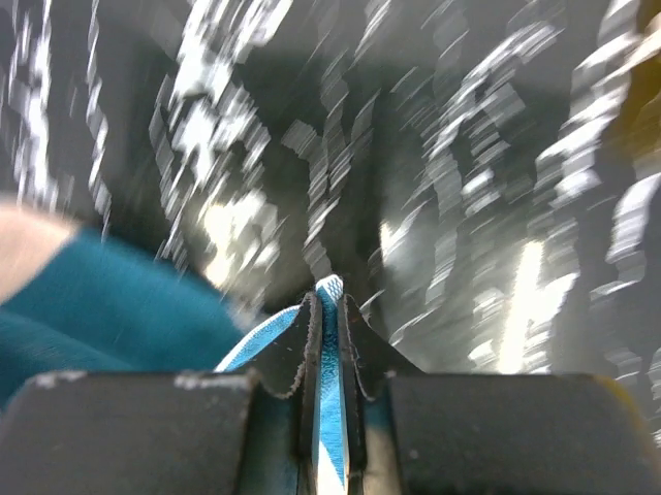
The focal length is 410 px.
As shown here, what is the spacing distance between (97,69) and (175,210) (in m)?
0.091

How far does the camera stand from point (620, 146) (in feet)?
0.753

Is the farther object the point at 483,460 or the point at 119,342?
the point at 119,342

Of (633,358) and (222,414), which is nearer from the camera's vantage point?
(222,414)

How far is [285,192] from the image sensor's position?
24.1cm

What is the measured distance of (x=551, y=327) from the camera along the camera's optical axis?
25.1 cm

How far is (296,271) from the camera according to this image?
25.0 centimetres

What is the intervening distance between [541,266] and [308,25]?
0.196 metres

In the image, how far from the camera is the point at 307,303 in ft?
0.438

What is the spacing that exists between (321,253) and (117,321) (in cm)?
13.0

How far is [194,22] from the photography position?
0.739 ft

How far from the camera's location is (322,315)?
0.138 metres

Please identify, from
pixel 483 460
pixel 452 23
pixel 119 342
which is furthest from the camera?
pixel 119 342

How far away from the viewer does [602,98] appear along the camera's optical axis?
0.739 ft

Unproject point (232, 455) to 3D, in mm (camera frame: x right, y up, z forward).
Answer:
(-10, -19, 38)

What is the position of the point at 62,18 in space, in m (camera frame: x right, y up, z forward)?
(-0.155, 0.133, 0.227)

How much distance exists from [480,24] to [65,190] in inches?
10.31

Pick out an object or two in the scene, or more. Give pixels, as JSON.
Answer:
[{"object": "thin teal hem", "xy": [328, 356]}]
